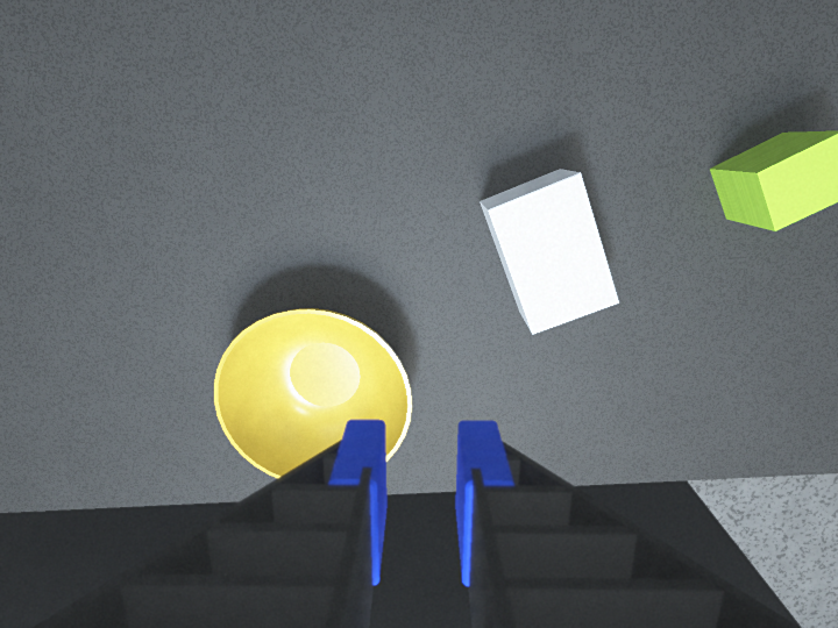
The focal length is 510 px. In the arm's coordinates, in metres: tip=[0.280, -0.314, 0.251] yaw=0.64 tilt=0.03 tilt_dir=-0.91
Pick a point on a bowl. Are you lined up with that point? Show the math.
Bowl: pixel (307, 387)
Spot straight below the gripper: (422, 226)
Error right in the image ≈ -0.097 m
Error up in the image ≈ -0.136 m
Image right, in the arm's axes = (cos(yaw), sin(yaw)) = (cos(0.64), sin(0.64)) = (0.802, 0.597)
Image up, in the arm's axes = (-sin(yaw), cos(yaw)) = (-0.597, 0.802)
Move = error right · image right + error up · image up = -0.097 · (0.802, 0.597) + (-0.136) · (-0.597, 0.802) = (0.003, -0.167) m
Goal = tip + move = (0.280, -0.314) + (0.003, -0.167) = (0.283, -0.481) m
Distance to move = √(0.003² + (-0.167)²) = 0.167 m
Lined up (within 0.02 m)? 0.167 ≥ 0.02, so no
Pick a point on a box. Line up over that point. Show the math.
Box: pixel (551, 249)
Spot straight below the gripper: (422, 226)
Error right in the image ≈ 0.087 m
Error up in the image ≈ -0.007 m
Image right, in the arm's axes = (cos(yaw), sin(yaw)) = (cos(0.64), sin(0.64)) = (0.802, 0.597)
Image up, in the arm's axes = (-sin(yaw), cos(yaw)) = (-0.597, 0.802)
Move = error right · image right + error up · image up = 0.087 · (0.802, 0.597) + (-0.007) · (-0.597, 0.802) = (0.074, 0.046) m
Goal = tip + move = (0.280, -0.314) + (0.074, 0.046) = (0.354, -0.268) m
Distance to move = √(0.074² + 0.046²) = 0.087 m
Already lined up (within 0.02 m)? 0.087 ≥ 0.02, so no
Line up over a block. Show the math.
Block: pixel (780, 179)
Spot straight below the gripper: (422, 226)
Error right in the image ≈ 0.228 m
Error up in the image ≈ 0.038 m
Image right, in the arm's axes = (cos(yaw), sin(yaw)) = (cos(0.64), sin(0.64)) = (0.802, 0.597)
Image up, in the arm's axes = (-sin(yaw), cos(yaw)) = (-0.597, 0.802)
Move = error right · image right + error up · image up = 0.228 · (0.802, 0.597) + 0.038 · (-0.597, 0.802) = (0.160, 0.167) m
Goal = tip + move = (0.280, -0.314) + (0.160, 0.167) = (0.440, -0.147) m
Distance to move = √(0.160² + 0.167²) = 0.231 m
Already lined up (within 0.02 m)? 0.231 ≥ 0.02, so no
